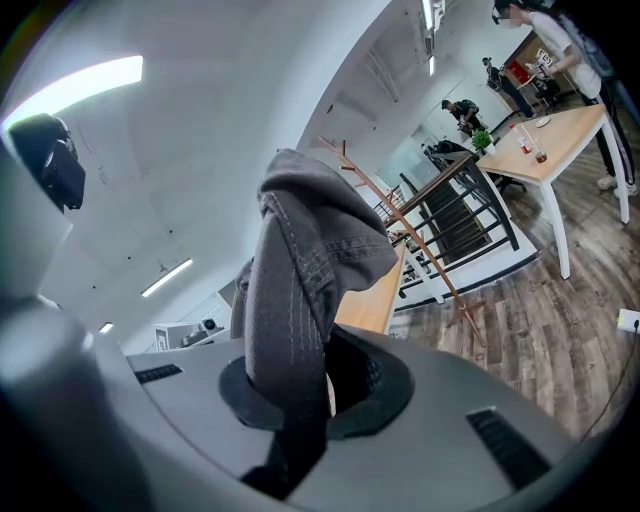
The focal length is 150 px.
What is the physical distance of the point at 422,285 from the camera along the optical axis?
1.376 meters

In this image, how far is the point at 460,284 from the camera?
43.73 inches

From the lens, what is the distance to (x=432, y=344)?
0.972 metres

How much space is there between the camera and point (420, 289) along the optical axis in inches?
55.37

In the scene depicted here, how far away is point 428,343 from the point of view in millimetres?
1019

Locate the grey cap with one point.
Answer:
(301,261)

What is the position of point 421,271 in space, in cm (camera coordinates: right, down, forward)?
(83.9, 14.9, 112.2)

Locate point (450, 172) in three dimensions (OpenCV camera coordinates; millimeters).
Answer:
(909, -571, 790)

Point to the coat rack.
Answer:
(400,211)

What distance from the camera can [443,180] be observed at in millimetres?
862

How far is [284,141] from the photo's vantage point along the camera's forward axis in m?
1.582

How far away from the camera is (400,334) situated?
137.1 centimetres
